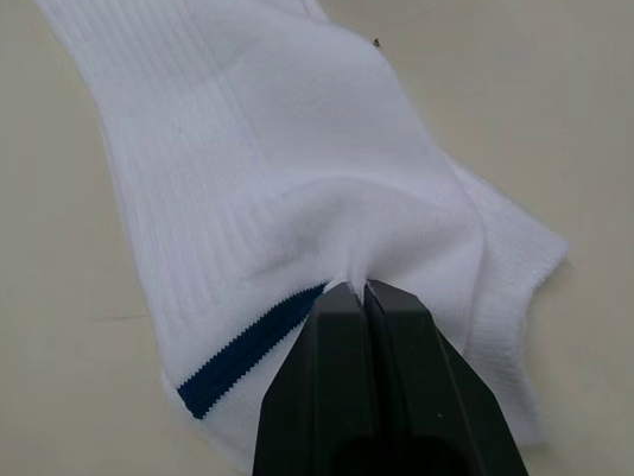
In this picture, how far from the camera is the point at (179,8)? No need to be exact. approximately 14 cm
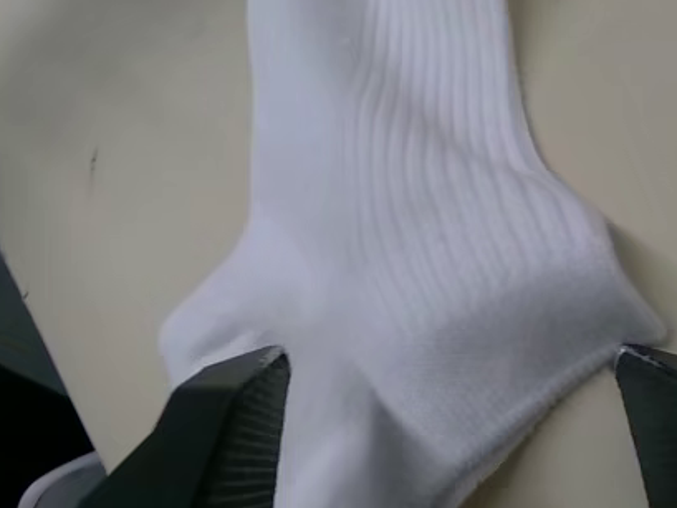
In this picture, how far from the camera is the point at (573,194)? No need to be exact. approximately 11 cm
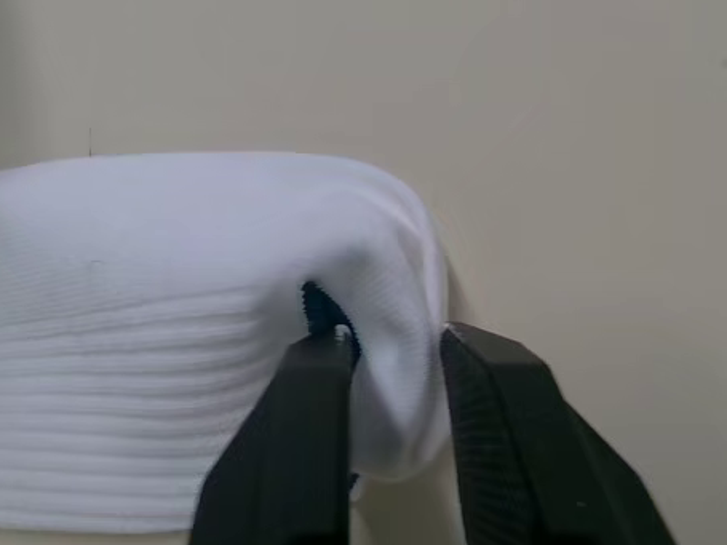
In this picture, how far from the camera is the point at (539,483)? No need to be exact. approximately 6 cm
